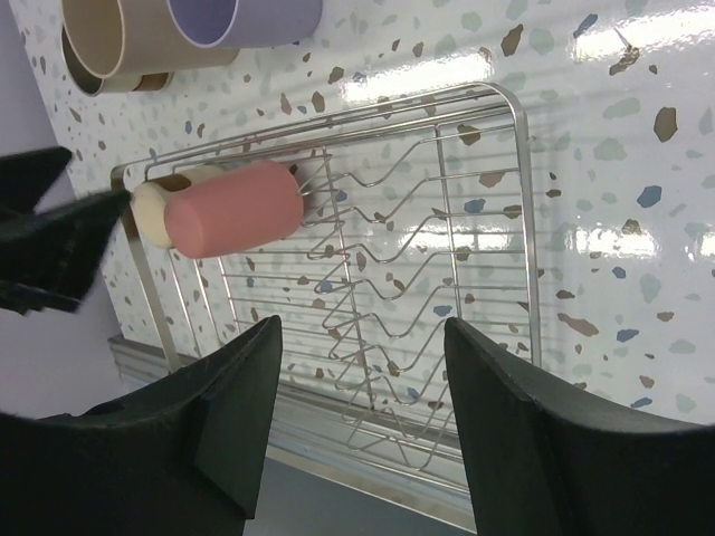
Which side would I find the red-pink cup located at (249, 207) on relative to my fingers, left or right?
Left.
Robot, how far forward along the gripper's pointing direction is the rack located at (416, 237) from your fingertips (centimeters)? A rough figure will do.
20 cm.
After going 45 cm forward, am I still short of the red-pink cup located at (249, 207)? Yes or no?
No.
how far do I still have to push forward to be even with the tan cup located at (113, 36)
Answer in centimeters. A rough figure will do.
33 cm.
